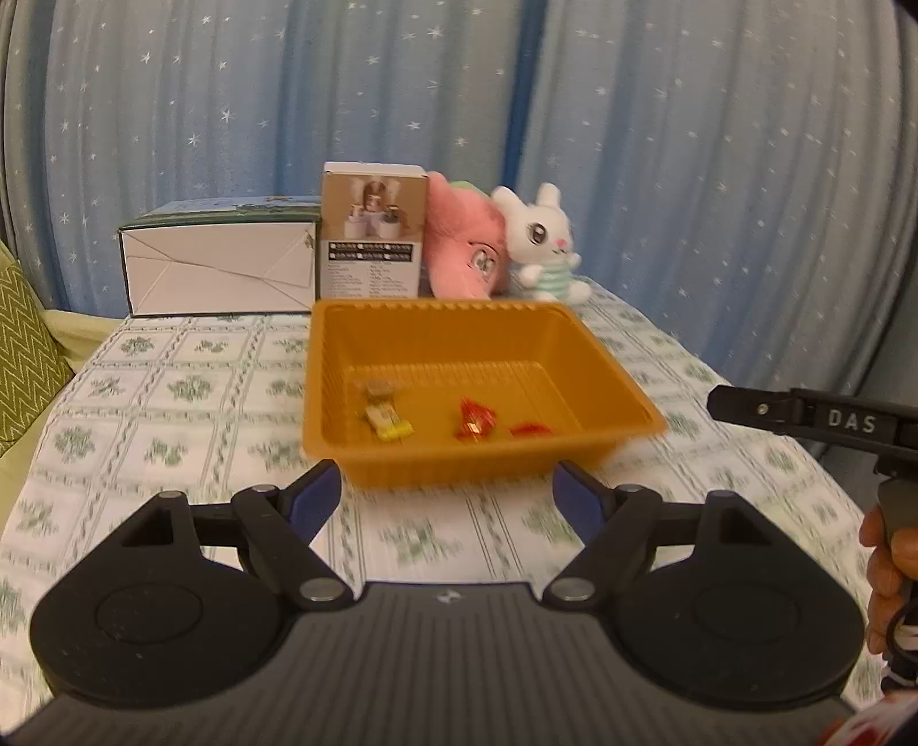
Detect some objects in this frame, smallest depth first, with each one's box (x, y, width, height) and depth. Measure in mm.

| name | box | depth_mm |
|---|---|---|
| red wrapped candy | [456, 398, 40, 42] | 356 |
| red wrapped candy | [509, 422, 44, 15] | 370 |
| orange plastic tray | [304, 300, 361, 187] | 433 |
| white cardboard box | [119, 197, 201, 120] | 472 |
| brown product box | [319, 162, 108, 136] | 506 |
| white bunny plush toy | [491, 182, 101, 122] | 548 |
| pink plush toy | [423, 172, 86, 128] | 565 |

